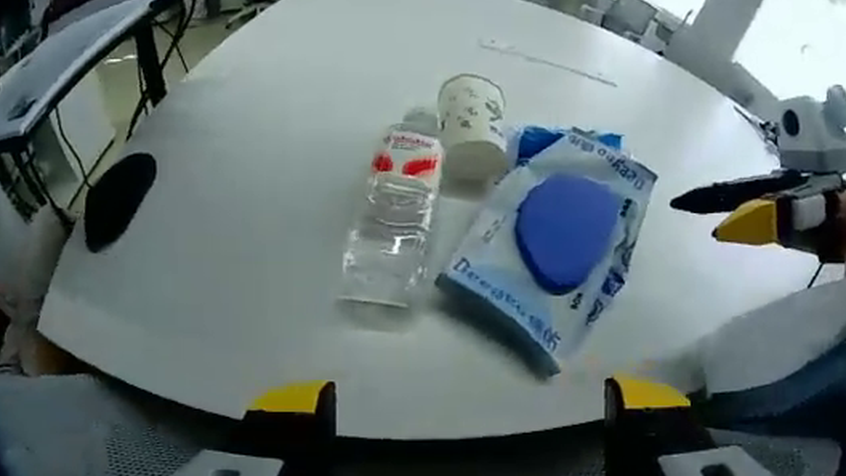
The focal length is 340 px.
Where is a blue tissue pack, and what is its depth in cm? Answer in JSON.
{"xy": [540, 263], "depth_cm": 24.0}
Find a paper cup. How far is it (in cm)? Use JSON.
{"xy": [471, 103], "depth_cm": 27.9}
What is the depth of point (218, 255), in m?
0.197
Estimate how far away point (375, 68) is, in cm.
40.2
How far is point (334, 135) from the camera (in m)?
0.302
